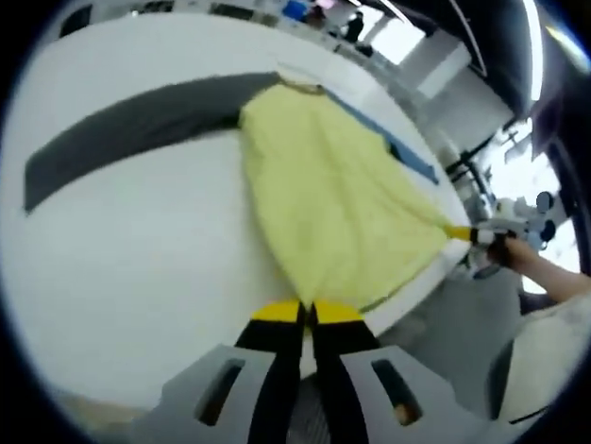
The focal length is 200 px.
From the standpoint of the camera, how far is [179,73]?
0.731 feet

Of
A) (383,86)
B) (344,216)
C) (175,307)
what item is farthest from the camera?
(383,86)

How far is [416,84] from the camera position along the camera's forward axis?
9.217ft

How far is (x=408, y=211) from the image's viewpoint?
308 mm

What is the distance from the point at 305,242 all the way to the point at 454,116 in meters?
5.53

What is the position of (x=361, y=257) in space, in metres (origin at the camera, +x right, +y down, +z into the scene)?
(0.069, 0.038, 0.201)

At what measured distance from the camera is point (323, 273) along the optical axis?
0.547 ft

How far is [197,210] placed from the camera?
161mm

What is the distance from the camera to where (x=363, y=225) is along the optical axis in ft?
0.75

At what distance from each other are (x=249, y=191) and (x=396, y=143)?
0.47 m

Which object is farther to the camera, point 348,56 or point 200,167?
point 348,56

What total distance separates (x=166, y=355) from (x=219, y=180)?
0.530 feet

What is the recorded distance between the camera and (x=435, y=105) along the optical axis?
3.55 meters

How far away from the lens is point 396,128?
0.56 meters

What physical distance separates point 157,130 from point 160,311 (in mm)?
181

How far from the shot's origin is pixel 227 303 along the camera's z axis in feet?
0.46

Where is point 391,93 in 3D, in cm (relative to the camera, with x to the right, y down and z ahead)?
(169.2, -230.1, 274.8)

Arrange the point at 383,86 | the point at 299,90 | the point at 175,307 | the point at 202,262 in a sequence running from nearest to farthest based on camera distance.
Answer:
the point at 175,307 < the point at 202,262 < the point at 299,90 < the point at 383,86

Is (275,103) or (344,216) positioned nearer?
(344,216)

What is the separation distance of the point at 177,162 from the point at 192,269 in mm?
107

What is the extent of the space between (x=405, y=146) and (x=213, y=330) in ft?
2.04

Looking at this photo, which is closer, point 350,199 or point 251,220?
point 251,220

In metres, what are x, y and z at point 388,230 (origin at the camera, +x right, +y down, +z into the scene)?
(0.126, 0.012, 0.253)
